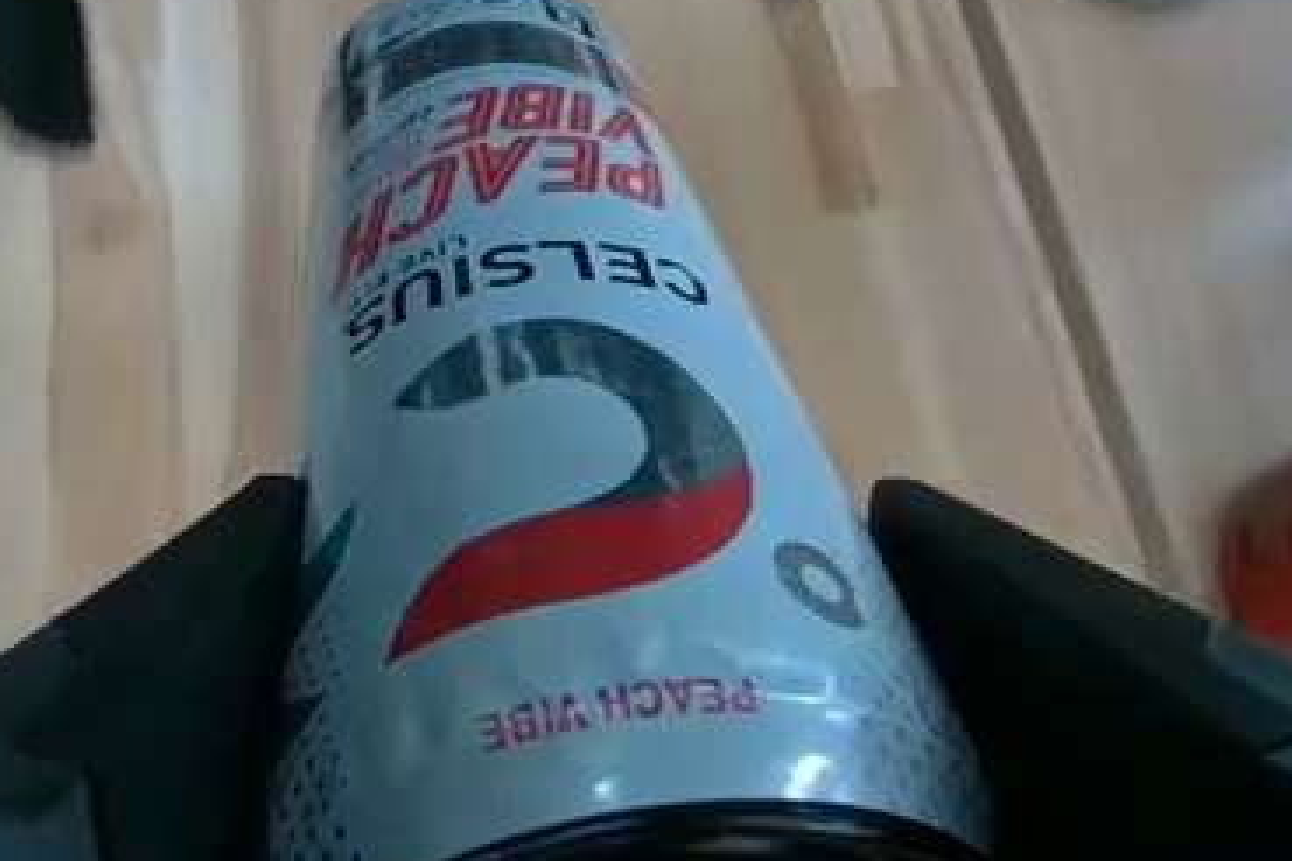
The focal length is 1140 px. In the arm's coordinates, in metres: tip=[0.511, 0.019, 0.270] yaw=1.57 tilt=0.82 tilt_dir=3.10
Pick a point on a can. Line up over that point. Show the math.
Can: pixel (572, 512)
Going straight down, the gripper lands at: (621, 536)
Gap right in the picture ≈ -0.008 m
Gap up in the picture ≈ -0.007 m (measured parallel to the ground, though from here the point appears above the landing spot)
Picture right, in the arm's axes = (cos(yaw), sin(yaw)) = (cos(1.57), sin(1.57)) = (0.001, 1.000)
Picture up, in the arm's axes = (-sin(yaw), cos(yaw)) = (-1.000, 0.001)
Move = gap right × picture right + gap up × picture up = -0.008 × (0.001, 1.000) + (-0.007) × (-1.000, 0.001) = (0.007, -0.008) m
Target = tip + move = (0.511, 0.019) + (0.007, -0.008) = (0.518, 0.011) m
Distance to move = √(0.007² + (-0.008)²) = 0.011 m
Lined up to begin with (within 0.02 m)? 0.011 < 0.02, so yes
